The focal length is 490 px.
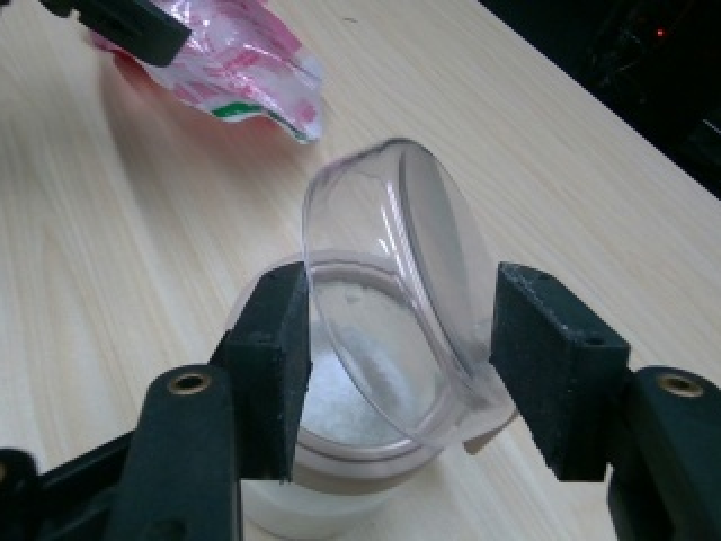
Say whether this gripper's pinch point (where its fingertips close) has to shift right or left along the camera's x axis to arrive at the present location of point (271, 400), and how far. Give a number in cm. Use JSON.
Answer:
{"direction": "left", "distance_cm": 2.2}

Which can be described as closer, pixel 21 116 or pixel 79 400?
pixel 79 400

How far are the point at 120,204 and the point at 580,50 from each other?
158.1cm

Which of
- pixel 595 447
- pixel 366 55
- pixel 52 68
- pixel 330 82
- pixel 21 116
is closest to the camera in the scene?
pixel 595 447

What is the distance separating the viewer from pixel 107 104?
32.6cm

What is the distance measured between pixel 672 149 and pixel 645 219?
1358 millimetres

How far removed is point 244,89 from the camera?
32.4 centimetres

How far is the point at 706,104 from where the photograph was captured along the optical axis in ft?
4.583

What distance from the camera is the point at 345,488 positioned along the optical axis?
136 mm

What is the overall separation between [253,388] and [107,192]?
255mm

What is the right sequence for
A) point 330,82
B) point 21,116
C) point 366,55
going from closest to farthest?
point 21,116, point 330,82, point 366,55

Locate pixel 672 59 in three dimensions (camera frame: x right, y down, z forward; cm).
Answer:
(105.1, -71.0, 163.7)

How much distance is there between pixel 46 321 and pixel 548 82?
51.0cm

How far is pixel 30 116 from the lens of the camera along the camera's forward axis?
303 millimetres

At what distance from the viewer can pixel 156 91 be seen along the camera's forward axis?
0.348 meters

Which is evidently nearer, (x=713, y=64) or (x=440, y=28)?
(x=440, y=28)

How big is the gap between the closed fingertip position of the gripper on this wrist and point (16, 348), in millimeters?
194

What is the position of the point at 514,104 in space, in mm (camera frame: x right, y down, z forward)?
(149, -160, 471)

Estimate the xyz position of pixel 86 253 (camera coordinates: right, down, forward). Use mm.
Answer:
(-143, -9, 254)

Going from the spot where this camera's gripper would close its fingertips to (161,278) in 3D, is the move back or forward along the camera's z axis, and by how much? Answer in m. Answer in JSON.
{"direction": "forward", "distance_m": 0.144}

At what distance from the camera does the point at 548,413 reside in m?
0.079

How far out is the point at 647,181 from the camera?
44.6 centimetres

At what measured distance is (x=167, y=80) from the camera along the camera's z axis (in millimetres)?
277

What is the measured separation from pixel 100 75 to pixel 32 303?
193mm

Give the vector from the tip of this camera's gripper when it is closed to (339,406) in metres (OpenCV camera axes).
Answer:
(-0.014, 0.029, 0.015)

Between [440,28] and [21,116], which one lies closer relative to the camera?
[21,116]

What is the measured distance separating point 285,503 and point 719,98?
167.9cm
